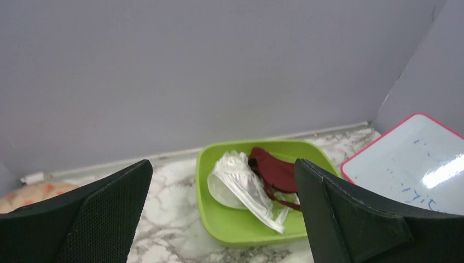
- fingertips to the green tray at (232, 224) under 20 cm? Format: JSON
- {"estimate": false}
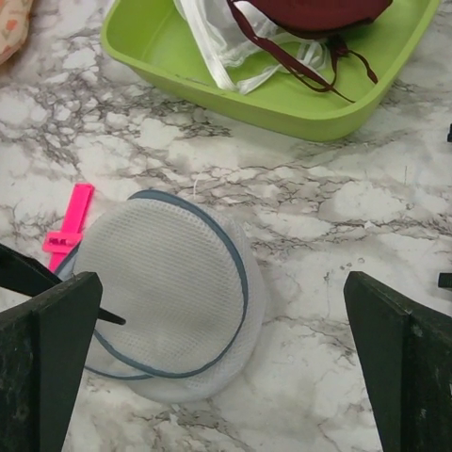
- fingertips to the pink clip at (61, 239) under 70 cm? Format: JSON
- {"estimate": true}
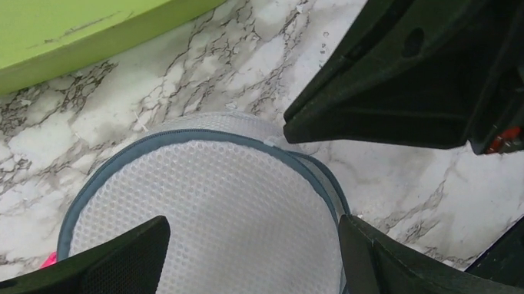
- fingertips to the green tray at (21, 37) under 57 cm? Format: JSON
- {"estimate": true}
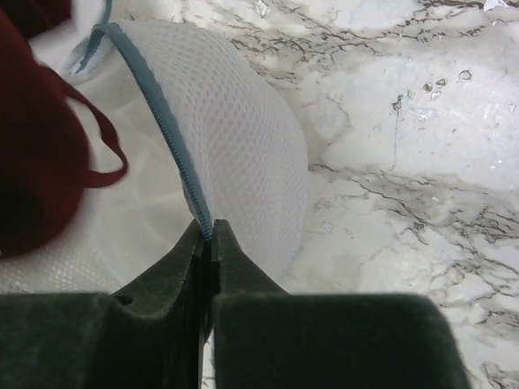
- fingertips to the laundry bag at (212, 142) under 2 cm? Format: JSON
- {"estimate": false}
